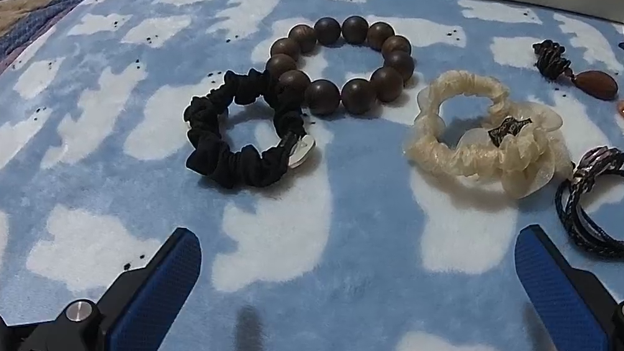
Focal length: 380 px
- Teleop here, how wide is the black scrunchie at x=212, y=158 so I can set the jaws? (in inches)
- 2.3 in
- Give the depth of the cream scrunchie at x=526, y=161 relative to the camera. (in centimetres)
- 15.2 cm
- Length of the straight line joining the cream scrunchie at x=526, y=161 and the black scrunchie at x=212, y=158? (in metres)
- 0.139 m
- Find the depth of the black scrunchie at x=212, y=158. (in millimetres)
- 165 mm
